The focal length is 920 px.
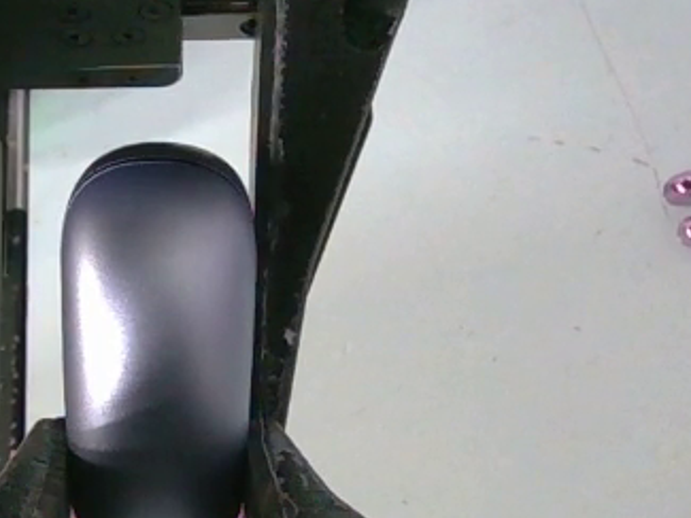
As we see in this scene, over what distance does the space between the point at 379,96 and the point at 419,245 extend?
0.277 ft

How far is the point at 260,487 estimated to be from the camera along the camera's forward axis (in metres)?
0.11

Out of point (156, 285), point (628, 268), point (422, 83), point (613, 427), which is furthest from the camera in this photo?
point (422, 83)

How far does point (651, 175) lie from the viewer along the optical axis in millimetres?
412

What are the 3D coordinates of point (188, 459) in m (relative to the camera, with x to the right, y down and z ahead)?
(-0.021, 0.027, 0.118)

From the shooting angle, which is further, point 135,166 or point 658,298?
point 658,298

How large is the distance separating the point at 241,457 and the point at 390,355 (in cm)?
28.8

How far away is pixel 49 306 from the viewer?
47.3cm

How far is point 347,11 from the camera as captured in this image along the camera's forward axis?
0.12 m

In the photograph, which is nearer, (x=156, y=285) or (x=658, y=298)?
(x=156, y=285)

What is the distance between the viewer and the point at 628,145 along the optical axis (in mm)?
420

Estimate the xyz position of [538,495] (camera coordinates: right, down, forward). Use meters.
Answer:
(0.073, 0.093, 0.369)

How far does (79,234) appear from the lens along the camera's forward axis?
11.7 cm

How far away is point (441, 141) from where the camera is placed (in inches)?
17.58

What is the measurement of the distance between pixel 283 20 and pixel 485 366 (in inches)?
11.50

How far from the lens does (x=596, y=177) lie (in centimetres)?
41.8

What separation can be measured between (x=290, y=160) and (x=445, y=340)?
28.2 cm

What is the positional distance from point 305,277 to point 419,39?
1.158 feet

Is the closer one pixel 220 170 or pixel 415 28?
pixel 220 170

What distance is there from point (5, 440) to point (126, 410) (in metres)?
0.05

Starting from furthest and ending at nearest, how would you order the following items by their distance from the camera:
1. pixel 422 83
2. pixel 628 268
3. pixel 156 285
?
pixel 422 83
pixel 628 268
pixel 156 285

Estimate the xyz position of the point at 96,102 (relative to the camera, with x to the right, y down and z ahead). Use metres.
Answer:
(-0.145, -0.091, 0.524)

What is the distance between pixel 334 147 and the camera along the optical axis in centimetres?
13.2
